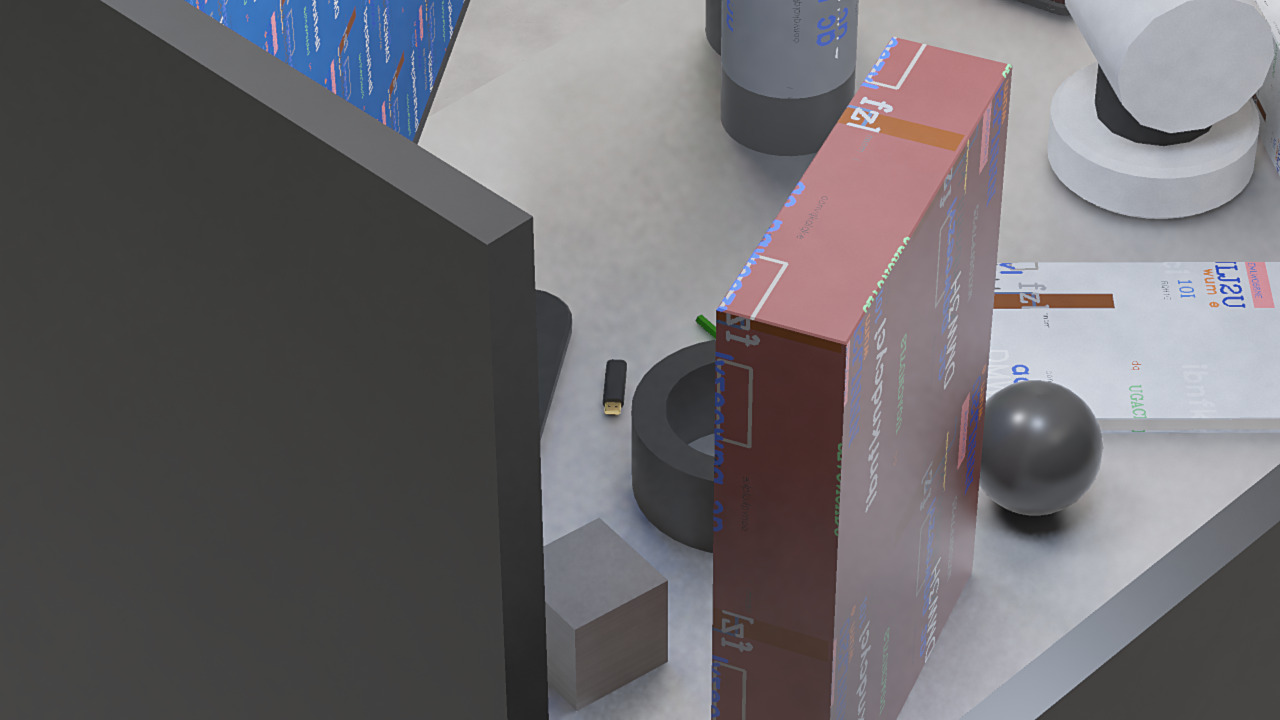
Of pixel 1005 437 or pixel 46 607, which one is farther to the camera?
pixel 1005 437

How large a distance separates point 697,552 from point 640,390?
0.284 ft

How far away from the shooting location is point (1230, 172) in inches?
74.72

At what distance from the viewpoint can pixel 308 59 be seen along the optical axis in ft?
5.009

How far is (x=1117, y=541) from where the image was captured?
5.615 ft

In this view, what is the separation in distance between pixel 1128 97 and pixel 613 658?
45.4cm

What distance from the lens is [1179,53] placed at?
184.1 centimetres

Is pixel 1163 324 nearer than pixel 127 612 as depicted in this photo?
No

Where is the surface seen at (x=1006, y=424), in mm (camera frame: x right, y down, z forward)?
(178, 31, 1688)

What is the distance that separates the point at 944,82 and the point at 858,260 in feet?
0.422

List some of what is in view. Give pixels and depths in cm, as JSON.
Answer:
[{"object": "book", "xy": [1145, 341], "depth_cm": 181.1}, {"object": "box", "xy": [859, 399], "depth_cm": 139.8}]

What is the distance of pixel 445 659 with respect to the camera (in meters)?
1.235

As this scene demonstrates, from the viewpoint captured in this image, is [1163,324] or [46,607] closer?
[46,607]

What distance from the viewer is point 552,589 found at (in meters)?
1.610

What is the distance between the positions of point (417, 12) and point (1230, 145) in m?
0.465

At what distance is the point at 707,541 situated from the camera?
1.702 meters

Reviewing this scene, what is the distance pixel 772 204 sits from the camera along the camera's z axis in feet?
6.293

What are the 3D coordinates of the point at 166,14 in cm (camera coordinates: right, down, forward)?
(-16.1, -11.7, 118.1)
